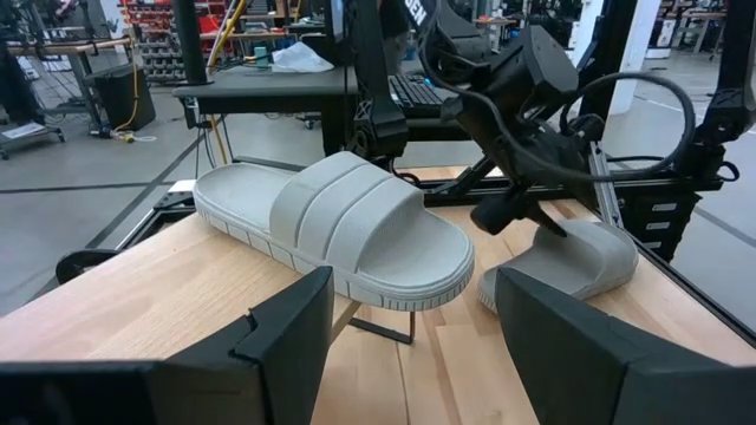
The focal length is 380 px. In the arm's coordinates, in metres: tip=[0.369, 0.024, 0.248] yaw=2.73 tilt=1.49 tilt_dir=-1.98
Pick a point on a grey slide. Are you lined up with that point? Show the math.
Grey slide: pixel (584, 263)
Going straight down, the gripper lands: below the picture
Error right in the picture ≈ 0.225 m
Error up in the picture ≈ 0.304 m
Picture right, in the arm's axes = (cos(yaw), sin(yaw)) = (cos(2.73), sin(2.73)) = (-0.916, 0.400)
Picture up, in the arm's axes = (-sin(yaw), cos(yaw)) = (-0.400, -0.916)
Move = error right × picture right + error up × picture up = 0.225 × (-0.916, 0.400) + 0.304 × (-0.400, -0.916) = (-0.328, -0.188) m
Goal = tip + move = (0.369, 0.024) + (-0.328, -0.188) = (0.041, -0.164) m
Length of the move = √((-0.328)² + (-0.188)²) = 0.378 m
Lined up (within 0.02 m)? 0.378 ≥ 0.02, so no
